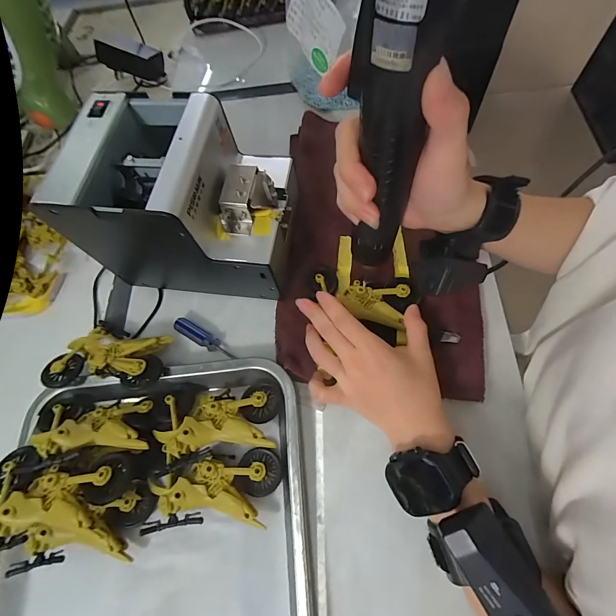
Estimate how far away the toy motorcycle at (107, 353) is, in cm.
34.1
